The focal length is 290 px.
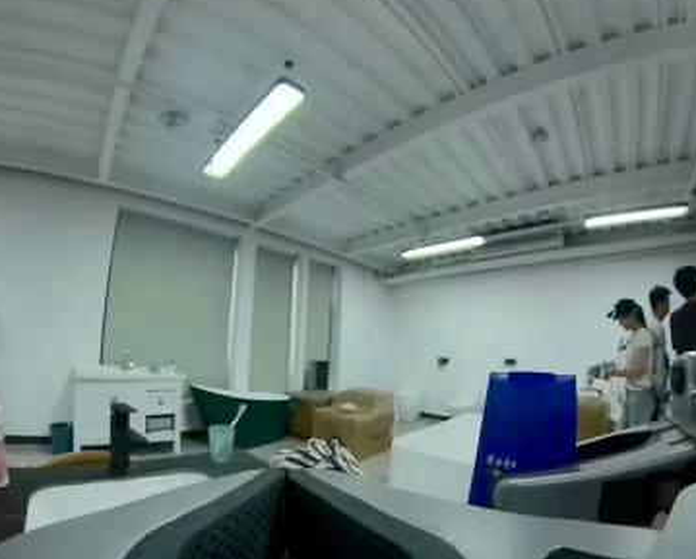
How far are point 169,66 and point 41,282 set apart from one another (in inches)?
88.15

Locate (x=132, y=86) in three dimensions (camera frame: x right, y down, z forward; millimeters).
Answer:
(-1388, -1436, 1544)

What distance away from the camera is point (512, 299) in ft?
14.416

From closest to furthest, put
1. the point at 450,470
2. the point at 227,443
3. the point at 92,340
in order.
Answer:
the point at 227,443 → the point at 450,470 → the point at 92,340

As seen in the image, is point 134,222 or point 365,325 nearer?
point 134,222

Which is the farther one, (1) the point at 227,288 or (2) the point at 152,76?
(1) the point at 227,288

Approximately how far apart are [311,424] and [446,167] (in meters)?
2.866

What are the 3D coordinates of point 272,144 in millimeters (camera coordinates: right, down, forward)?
(-583, -1141, 2324)

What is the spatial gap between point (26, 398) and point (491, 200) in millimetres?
5140

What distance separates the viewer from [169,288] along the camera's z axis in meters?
2.846

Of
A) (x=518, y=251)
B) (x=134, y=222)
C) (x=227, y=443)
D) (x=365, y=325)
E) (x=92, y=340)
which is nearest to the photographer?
(x=227, y=443)

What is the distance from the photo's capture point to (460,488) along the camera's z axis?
128.8cm

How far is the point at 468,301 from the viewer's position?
188.06 inches

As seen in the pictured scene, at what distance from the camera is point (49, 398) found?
166.1 cm

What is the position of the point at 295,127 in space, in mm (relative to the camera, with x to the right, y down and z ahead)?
(-363, -1203, 2195)

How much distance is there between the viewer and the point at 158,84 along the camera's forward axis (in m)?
1.592

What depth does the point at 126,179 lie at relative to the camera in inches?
94.88

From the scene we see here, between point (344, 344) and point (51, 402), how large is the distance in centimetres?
393.4

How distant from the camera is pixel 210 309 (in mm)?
3181

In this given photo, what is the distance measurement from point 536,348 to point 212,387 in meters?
4.478

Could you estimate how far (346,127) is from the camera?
222.0 cm

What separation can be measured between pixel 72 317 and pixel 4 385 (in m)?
0.945

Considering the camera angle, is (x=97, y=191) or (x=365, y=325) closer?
(x=97, y=191)
